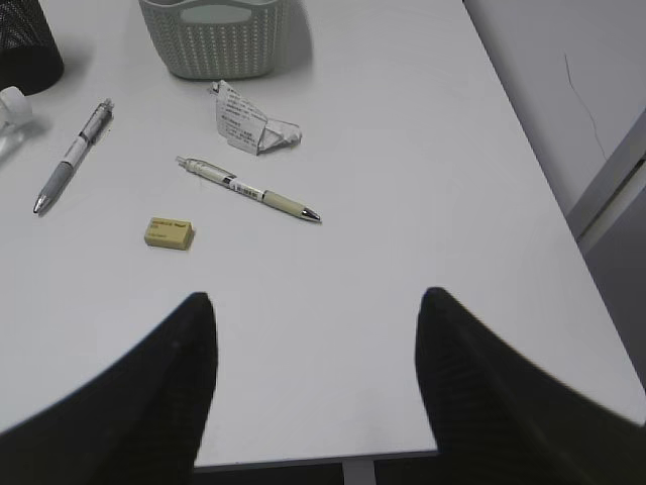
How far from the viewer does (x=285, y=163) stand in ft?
1.525

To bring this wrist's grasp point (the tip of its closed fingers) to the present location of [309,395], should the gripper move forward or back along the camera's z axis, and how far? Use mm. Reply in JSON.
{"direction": "forward", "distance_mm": 213}

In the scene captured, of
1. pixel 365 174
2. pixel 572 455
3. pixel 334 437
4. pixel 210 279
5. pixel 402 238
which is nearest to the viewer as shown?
pixel 572 455

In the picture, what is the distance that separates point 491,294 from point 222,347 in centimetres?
20.9

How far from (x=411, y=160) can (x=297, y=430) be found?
0.886ft

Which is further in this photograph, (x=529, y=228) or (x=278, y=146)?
(x=278, y=146)

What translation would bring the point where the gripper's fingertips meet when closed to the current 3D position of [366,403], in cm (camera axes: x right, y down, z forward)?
(2.9, 9.5, 21.2)

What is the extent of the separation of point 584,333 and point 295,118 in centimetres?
32.2

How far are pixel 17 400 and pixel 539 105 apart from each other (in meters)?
0.540

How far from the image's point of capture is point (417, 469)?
12.68 inches

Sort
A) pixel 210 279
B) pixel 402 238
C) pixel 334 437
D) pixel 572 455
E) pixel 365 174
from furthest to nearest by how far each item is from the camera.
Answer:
pixel 365 174
pixel 402 238
pixel 210 279
pixel 334 437
pixel 572 455

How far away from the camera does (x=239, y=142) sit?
0.470m

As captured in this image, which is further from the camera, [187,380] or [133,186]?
[133,186]

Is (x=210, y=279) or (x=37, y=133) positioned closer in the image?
(x=210, y=279)

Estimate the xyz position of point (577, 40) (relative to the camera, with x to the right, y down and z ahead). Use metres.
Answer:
(0.244, -0.177, 0.483)

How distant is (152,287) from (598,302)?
0.347 meters

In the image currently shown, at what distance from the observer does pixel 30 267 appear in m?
0.382

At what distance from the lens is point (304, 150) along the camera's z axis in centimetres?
47.8

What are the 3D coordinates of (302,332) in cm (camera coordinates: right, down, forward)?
(-1.7, 8.0, 36.1)

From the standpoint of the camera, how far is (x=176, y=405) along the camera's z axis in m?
0.089

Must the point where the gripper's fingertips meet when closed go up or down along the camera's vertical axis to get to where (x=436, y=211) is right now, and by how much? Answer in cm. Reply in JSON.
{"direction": "up", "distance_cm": 3.6}

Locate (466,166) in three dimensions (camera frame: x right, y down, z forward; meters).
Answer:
(0.137, -0.056, 0.478)

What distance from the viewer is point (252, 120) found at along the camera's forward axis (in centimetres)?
45.8

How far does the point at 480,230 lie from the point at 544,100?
0.198m

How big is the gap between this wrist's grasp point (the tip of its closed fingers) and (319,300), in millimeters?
260

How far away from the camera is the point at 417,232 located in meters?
0.424

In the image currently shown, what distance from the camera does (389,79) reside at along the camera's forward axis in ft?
1.814
